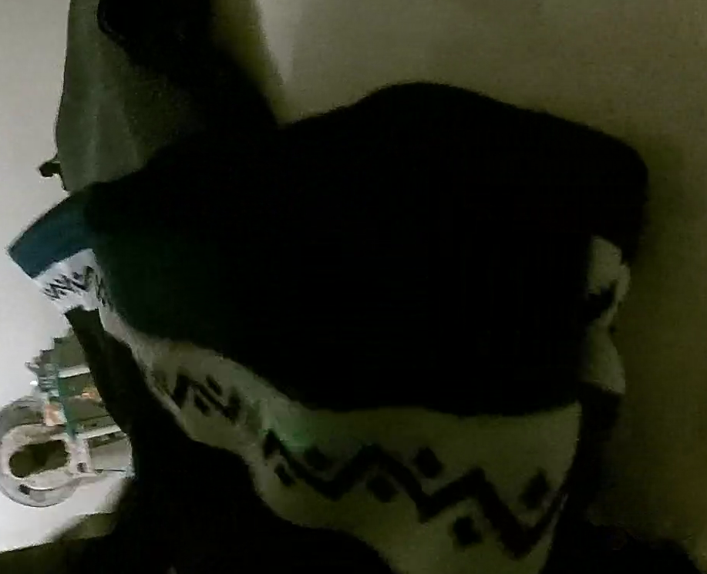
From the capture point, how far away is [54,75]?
1559 millimetres

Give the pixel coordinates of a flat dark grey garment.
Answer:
(102, 43)

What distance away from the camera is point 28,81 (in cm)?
149.1

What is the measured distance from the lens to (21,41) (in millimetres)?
1443

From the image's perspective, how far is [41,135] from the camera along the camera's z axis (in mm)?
1544

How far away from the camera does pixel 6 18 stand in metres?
1.32

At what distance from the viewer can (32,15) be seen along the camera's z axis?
4.581 ft
